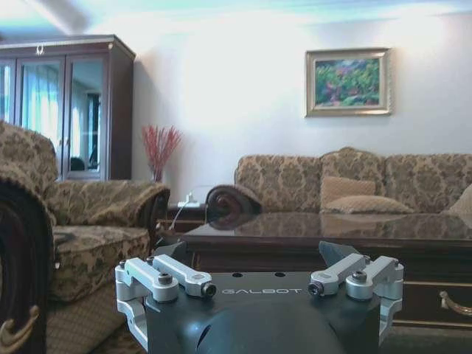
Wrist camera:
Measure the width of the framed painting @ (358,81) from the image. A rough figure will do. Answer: 789 millimeters.
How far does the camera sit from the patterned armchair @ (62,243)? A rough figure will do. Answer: 906 millimeters.
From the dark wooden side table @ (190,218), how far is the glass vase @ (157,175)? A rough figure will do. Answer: 907 millimeters.
